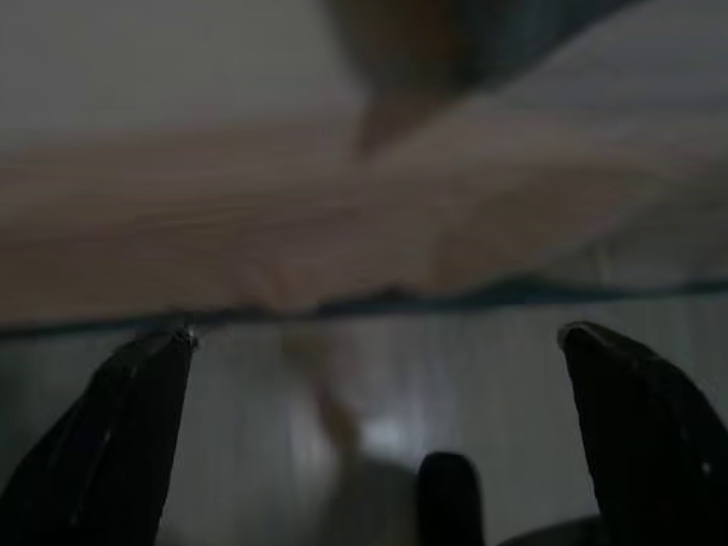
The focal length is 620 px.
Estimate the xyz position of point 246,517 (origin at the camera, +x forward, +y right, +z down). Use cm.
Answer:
(60.4, -11.6, 24.2)

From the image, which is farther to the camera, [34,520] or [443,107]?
[443,107]

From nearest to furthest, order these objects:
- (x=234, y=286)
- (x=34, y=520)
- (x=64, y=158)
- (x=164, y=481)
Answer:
(x=34, y=520) → (x=164, y=481) → (x=64, y=158) → (x=234, y=286)

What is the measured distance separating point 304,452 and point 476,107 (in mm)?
471

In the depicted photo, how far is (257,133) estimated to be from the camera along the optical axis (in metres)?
0.24

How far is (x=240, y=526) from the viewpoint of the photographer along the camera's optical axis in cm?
60.0

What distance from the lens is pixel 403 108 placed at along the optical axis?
0.24 m

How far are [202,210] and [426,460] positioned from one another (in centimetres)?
44.9

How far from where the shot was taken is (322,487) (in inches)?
24.69

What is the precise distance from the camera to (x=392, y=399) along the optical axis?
0.67m

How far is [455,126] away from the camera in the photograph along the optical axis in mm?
259

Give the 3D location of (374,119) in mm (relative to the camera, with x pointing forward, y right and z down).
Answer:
(245, 4, -60)

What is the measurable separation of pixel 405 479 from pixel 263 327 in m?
0.22

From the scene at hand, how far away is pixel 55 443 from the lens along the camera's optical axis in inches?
2.86

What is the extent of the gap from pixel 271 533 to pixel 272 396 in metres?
0.13

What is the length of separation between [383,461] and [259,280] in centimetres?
32.9

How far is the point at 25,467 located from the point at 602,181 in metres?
0.31

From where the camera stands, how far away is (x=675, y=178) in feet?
1.12

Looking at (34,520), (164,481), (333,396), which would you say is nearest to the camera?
(34,520)

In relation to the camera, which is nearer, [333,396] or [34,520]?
[34,520]

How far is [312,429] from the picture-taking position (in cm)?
64.4

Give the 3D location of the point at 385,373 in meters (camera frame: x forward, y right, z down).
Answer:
(0.679, 0.023, 0.110)

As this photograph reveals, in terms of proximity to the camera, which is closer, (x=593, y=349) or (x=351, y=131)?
(x=593, y=349)
